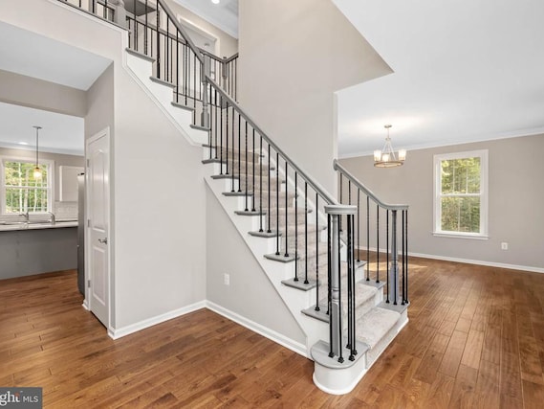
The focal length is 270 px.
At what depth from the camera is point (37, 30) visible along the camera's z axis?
2172 mm

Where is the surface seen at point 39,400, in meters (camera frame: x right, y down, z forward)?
(-1.45, 1.22, 1.76)

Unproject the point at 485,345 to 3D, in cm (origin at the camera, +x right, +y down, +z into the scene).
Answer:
(186, 122, 231)

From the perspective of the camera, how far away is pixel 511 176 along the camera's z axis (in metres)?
4.77

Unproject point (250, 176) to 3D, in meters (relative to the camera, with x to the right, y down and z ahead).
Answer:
(-0.26, -0.35, 3.47)

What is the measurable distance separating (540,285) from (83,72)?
20.9ft

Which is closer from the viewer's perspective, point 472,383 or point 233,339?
point 472,383

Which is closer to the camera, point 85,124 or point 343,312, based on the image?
point 343,312

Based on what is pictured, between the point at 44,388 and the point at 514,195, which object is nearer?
the point at 44,388

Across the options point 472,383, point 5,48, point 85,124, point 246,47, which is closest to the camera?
point 472,383

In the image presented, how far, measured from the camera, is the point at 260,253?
8.23ft

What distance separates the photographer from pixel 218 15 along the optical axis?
546 centimetres

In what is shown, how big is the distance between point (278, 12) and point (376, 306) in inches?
156

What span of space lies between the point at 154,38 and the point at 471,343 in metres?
5.97

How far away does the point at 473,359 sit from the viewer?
211 cm

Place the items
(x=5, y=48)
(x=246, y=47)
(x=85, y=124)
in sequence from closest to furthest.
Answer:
(x=5, y=48) → (x=85, y=124) → (x=246, y=47)

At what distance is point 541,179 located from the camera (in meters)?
4.49

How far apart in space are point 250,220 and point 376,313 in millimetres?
1459

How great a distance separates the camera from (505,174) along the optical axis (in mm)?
4835

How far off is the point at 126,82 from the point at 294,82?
1998 mm

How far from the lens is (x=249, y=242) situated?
2618mm

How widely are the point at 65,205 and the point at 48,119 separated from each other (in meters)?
3.36

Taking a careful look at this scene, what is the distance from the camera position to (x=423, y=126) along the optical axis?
4511 millimetres
